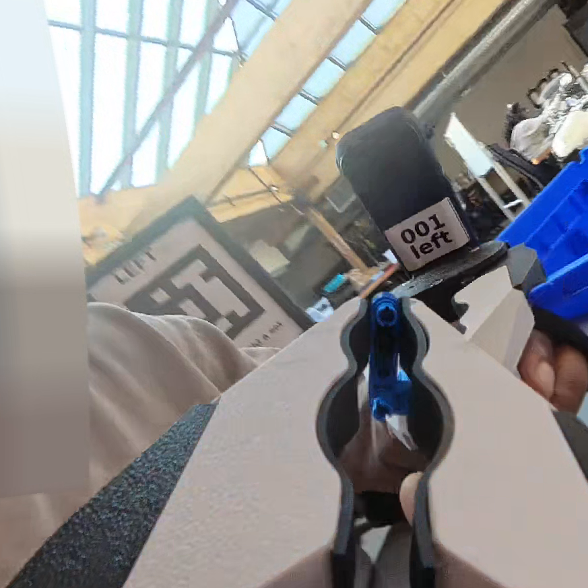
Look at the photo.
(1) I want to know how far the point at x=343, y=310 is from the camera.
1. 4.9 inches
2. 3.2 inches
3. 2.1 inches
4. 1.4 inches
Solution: 1. 4.9 inches
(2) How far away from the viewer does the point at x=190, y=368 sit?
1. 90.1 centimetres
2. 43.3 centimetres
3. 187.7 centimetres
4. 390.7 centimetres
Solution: 2. 43.3 centimetres
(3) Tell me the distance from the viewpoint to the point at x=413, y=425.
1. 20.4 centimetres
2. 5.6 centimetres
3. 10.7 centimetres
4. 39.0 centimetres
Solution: 3. 10.7 centimetres
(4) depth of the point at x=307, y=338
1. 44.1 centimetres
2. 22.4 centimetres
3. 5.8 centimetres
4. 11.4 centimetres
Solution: 4. 11.4 centimetres
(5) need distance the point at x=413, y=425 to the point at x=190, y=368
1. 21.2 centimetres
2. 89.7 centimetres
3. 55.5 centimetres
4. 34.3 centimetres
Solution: 4. 34.3 centimetres
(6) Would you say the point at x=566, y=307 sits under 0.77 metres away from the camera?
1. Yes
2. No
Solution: 1. Yes
